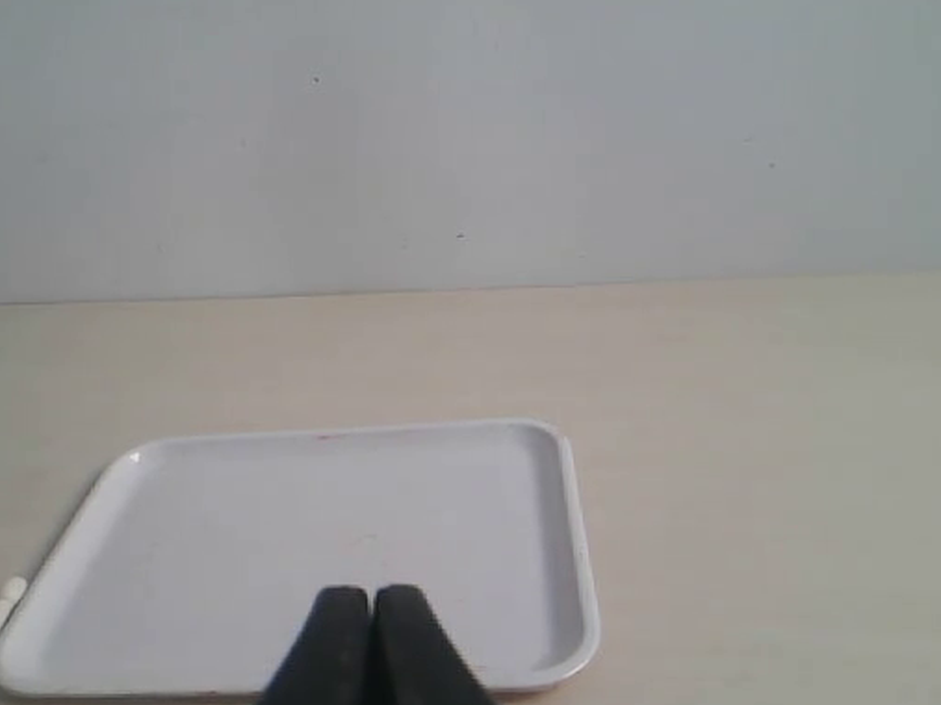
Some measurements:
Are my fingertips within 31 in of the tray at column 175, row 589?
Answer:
yes
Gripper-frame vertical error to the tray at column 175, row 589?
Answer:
down: 6.5 in
